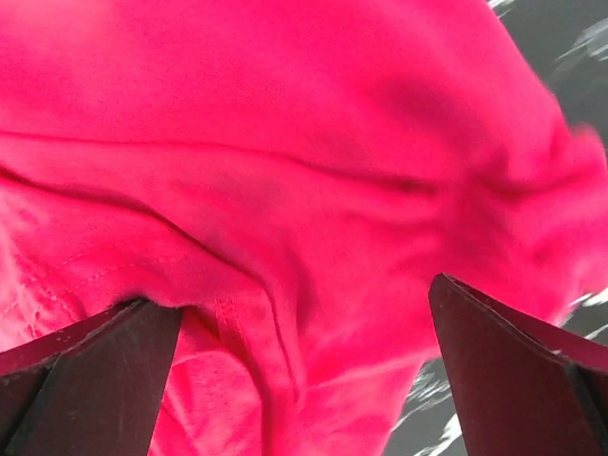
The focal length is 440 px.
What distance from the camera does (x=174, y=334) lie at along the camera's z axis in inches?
5.48

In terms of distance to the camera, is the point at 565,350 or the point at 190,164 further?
the point at 190,164

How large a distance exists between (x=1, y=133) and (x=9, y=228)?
0.087 feet

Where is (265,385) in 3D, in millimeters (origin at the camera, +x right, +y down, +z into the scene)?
(-14, 58, 160)

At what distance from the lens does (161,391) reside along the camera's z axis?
0.127m

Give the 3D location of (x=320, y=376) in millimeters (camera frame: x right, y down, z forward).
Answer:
(6, 57, 169)

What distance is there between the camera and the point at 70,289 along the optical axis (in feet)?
0.420

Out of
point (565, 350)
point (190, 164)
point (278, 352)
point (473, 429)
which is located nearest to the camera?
point (565, 350)

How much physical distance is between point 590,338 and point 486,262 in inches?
5.51

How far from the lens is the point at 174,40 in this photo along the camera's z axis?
0.392 ft

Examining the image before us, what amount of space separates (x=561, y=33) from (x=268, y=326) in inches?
5.46

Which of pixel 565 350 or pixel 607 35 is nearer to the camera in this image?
pixel 565 350

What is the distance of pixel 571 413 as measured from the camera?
0.226 ft

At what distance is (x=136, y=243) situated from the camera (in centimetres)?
13.3

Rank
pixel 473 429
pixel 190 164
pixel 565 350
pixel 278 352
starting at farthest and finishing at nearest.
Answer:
pixel 278 352, pixel 190 164, pixel 473 429, pixel 565 350

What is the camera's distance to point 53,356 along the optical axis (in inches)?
3.11

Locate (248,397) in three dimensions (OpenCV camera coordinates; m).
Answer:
(-0.020, 0.061, 0.159)

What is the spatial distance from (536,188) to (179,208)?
12.7 centimetres

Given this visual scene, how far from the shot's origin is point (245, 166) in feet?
0.457

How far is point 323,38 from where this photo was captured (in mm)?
128

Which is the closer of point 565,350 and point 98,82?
point 565,350

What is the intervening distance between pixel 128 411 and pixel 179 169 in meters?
0.068

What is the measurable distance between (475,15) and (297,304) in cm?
11.1
